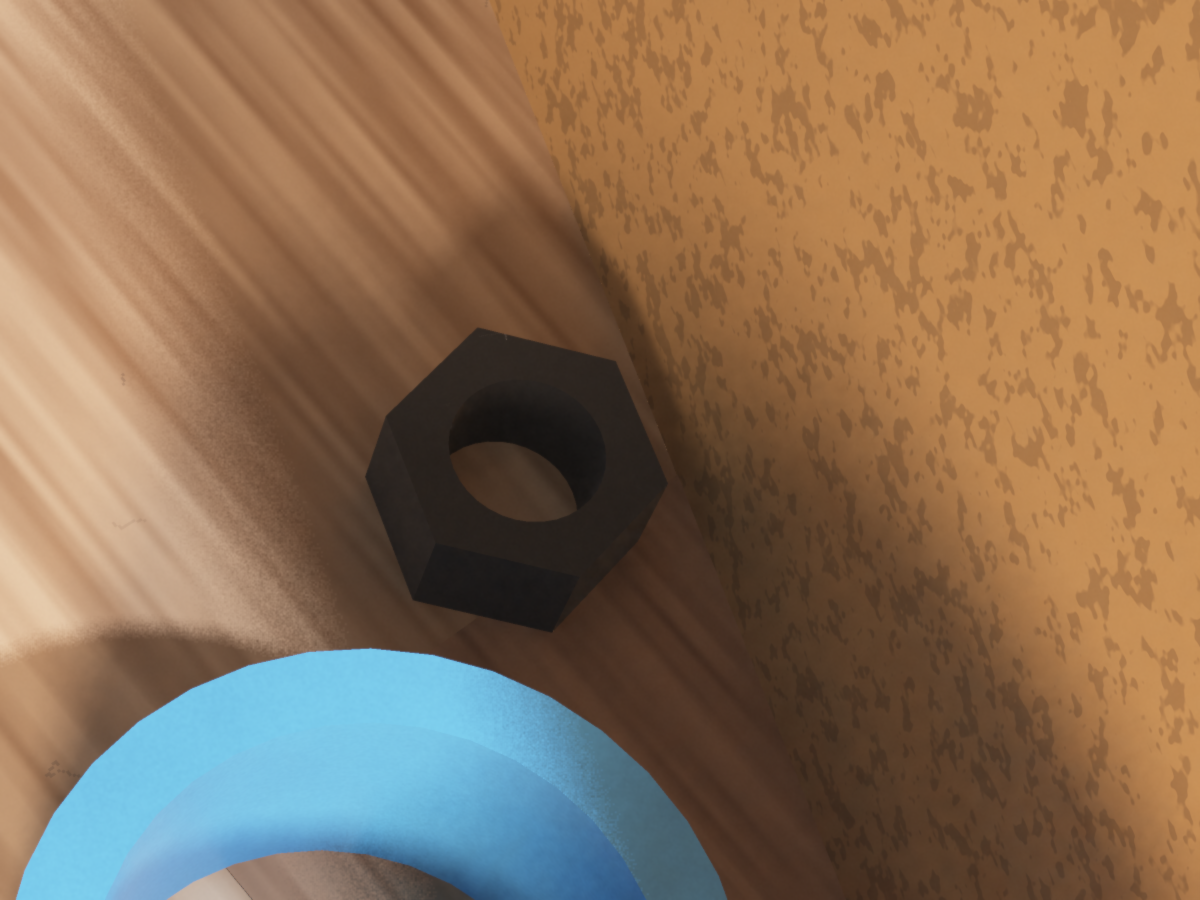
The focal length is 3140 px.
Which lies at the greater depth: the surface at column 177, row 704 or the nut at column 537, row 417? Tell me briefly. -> The nut at column 537, row 417 is the farther one.
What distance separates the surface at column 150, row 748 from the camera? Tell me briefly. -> Looks like 41.2 centimetres.
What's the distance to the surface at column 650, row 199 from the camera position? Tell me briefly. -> Looks like 49.3 centimetres.
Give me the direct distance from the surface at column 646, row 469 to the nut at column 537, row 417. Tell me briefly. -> I'd say 2.2 centimetres.
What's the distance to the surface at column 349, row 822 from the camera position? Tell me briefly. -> About 45.3 centimetres from the camera.
